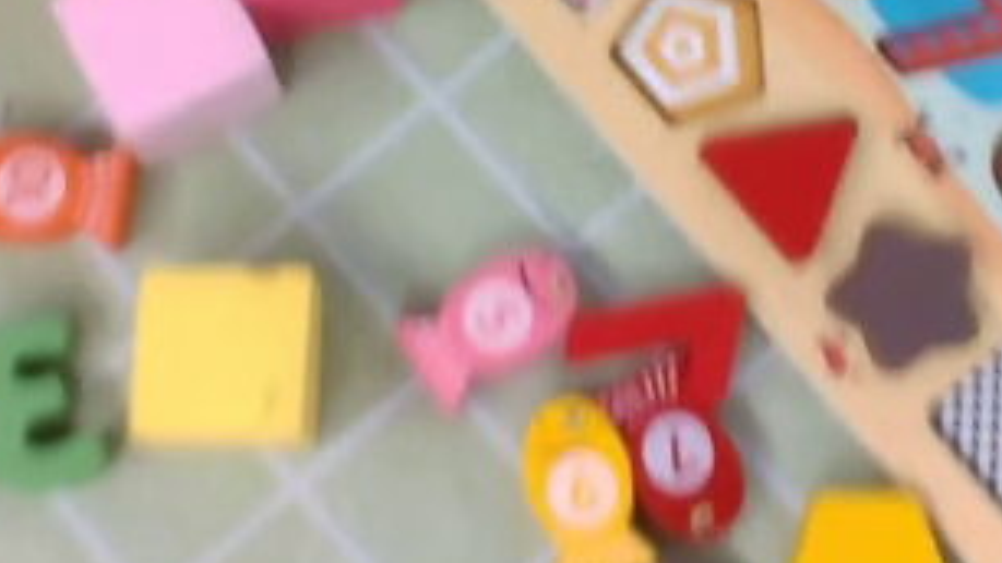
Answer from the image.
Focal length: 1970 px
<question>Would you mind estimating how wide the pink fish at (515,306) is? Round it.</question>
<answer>2 cm</answer>
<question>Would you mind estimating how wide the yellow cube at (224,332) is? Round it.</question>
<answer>4 cm</answer>
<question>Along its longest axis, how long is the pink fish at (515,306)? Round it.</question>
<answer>4 cm</answer>
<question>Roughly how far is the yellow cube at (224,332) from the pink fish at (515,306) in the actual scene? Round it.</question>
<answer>7 cm</answer>
